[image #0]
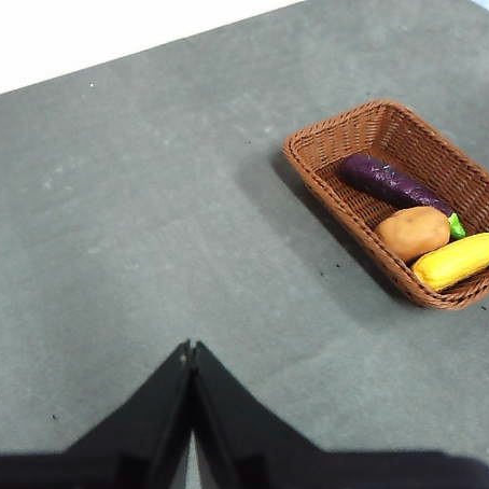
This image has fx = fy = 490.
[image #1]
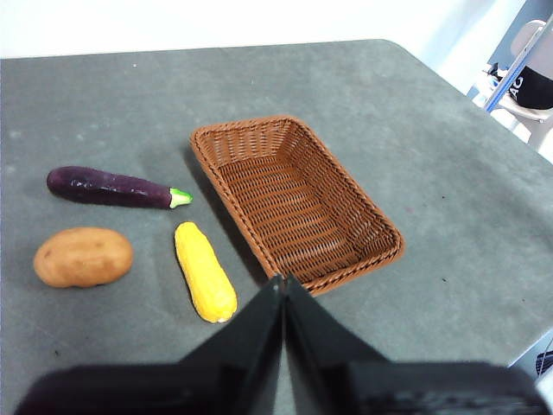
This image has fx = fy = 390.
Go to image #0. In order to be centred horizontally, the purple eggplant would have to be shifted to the left.
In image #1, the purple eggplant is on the left.
